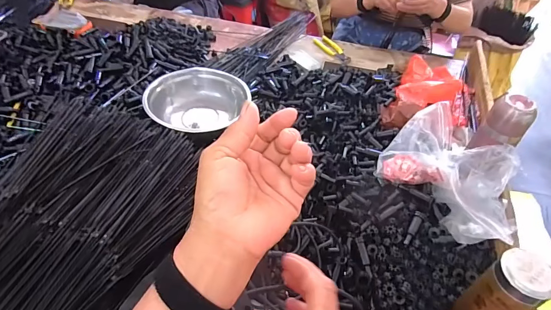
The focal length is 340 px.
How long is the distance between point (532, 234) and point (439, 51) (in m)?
1.497

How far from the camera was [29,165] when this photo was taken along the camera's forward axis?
0.560m

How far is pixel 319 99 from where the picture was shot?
0.820 m

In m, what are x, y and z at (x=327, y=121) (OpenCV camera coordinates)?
(0.116, -0.075, 0.753)

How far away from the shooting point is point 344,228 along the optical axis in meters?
0.609

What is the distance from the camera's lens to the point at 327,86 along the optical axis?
848 millimetres

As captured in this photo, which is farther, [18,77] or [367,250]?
[18,77]

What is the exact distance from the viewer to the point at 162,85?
753 mm

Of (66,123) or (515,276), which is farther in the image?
(66,123)

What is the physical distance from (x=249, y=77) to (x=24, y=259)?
686 millimetres

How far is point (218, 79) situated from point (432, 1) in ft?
2.182

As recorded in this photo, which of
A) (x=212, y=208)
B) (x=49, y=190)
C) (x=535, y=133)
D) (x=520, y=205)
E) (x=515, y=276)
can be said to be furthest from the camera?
(x=535, y=133)

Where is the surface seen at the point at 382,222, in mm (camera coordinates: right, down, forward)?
(192, 120, 606)

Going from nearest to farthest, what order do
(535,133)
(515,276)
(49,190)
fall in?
1. (515,276)
2. (49,190)
3. (535,133)

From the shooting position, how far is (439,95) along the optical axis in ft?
2.565

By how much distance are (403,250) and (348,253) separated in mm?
95

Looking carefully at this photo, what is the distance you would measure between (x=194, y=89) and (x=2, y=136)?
43.7 centimetres

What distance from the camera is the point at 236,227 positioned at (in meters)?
0.233

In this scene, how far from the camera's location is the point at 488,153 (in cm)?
57.7

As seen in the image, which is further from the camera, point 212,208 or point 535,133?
point 535,133

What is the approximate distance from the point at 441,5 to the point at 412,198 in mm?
705

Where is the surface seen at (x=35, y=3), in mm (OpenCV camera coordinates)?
(-930, -588, 1309)

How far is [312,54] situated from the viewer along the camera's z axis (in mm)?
1069
